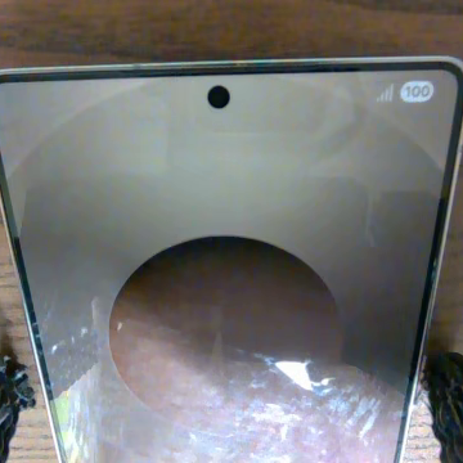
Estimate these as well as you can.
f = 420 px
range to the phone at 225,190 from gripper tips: 1.8 in
